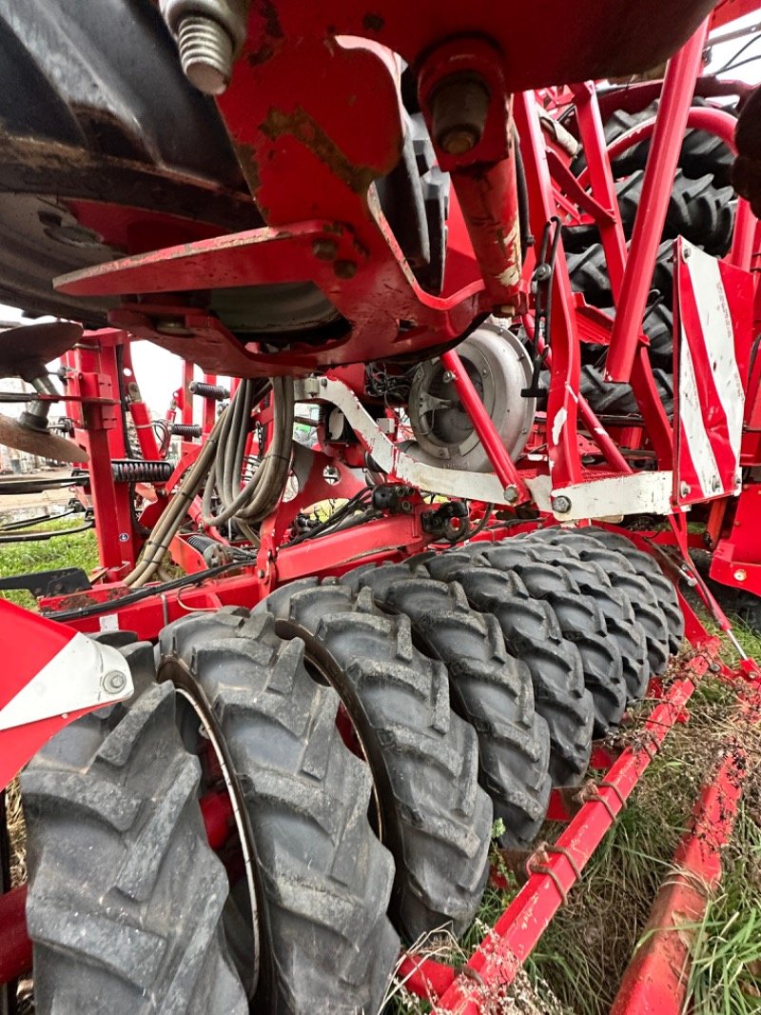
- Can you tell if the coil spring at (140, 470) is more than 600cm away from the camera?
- No.
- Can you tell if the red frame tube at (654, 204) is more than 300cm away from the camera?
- No.
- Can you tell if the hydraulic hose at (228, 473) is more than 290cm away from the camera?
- No.
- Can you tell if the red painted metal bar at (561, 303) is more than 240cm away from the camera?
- No.
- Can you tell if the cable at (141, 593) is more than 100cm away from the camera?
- Yes.
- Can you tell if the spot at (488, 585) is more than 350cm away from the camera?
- No.
